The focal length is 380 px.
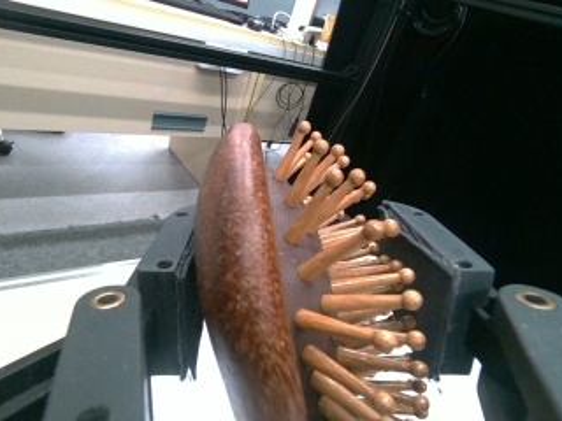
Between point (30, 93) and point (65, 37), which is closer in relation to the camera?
point (65, 37)

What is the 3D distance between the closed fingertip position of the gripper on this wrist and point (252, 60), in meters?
1.013

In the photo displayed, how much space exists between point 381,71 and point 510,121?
40.6 cm

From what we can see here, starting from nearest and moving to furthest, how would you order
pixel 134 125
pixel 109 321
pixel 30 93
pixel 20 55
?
1. pixel 109 321
2. pixel 20 55
3. pixel 30 93
4. pixel 134 125

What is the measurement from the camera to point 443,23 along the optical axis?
1222 millimetres

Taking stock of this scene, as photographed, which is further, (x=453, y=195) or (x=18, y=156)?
(x=18, y=156)

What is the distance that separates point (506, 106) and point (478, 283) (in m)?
1.261

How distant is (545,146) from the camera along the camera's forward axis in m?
1.075

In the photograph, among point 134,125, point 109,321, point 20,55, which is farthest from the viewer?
point 134,125

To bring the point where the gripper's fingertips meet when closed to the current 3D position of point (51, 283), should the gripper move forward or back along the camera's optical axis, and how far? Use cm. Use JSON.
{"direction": "forward", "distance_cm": 21.2}

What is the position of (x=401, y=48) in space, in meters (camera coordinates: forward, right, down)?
(1.261, 0.388, -0.527)

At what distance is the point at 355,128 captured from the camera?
4.418 feet

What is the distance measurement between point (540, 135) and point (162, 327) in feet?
4.139

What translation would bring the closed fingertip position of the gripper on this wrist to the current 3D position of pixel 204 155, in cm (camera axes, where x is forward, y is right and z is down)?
(160.5, -35.1, -25.9)

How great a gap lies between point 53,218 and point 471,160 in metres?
1.408

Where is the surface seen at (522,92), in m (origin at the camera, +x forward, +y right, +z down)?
(1.100, 0.670, -0.330)

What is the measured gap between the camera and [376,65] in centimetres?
123.9

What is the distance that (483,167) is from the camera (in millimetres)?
1210

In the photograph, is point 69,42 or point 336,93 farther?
point 336,93

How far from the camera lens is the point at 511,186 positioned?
1.152 metres

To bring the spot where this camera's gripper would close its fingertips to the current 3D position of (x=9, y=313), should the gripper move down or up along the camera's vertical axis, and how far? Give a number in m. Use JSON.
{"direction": "down", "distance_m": 0.073}

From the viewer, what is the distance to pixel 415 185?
139.4 cm

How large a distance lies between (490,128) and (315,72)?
0.553 metres

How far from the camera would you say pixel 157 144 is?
2014 mm

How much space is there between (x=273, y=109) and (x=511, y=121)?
83.1 cm

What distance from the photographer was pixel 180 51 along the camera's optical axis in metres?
0.902

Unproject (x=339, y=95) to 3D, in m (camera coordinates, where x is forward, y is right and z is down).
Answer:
(1.305, 0.197, -0.389)
